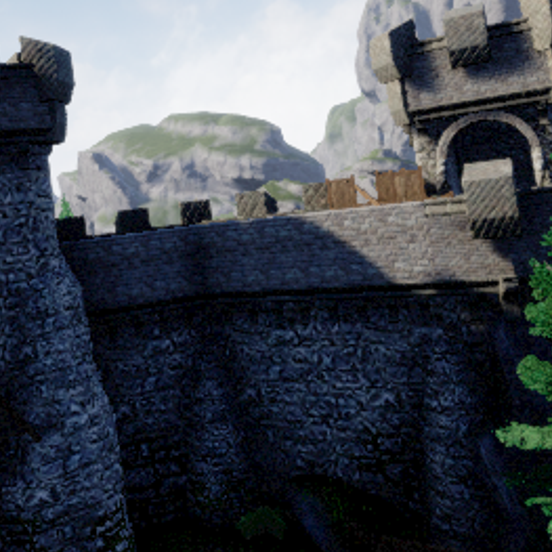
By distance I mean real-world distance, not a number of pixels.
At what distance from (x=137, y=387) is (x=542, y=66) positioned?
60.5 ft

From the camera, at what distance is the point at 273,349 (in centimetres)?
2574

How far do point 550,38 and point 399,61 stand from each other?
4.94 meters

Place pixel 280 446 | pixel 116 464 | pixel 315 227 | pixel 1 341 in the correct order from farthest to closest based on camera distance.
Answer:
pixel 280 446 → pixel 315 227 → pixel 116 464 → pixel 1 341

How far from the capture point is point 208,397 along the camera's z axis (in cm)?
2597

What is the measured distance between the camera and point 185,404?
26324 millimetres

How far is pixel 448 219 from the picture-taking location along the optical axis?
886 inches

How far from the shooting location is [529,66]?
24783 mm

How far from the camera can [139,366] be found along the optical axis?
1003 inches

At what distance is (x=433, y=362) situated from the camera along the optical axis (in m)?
23.5

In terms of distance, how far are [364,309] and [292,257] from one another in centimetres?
291

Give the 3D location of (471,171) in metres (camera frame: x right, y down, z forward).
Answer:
(5.86, -3.40, 22.03)

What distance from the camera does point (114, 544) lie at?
21.9 meters

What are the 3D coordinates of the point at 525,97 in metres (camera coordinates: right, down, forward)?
(8.64, -6.49, 25.11)

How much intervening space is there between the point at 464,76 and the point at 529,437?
13434 millimetres

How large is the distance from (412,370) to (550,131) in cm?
980

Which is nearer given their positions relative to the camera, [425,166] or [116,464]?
[116,464]

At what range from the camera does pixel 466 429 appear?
22.9 metres

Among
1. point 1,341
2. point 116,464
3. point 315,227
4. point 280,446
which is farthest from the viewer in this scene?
point 280,446

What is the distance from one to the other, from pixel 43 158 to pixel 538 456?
17163 mm

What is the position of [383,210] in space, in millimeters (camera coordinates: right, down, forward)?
(3359, -2278, 23087)

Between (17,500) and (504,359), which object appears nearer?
(17,500)
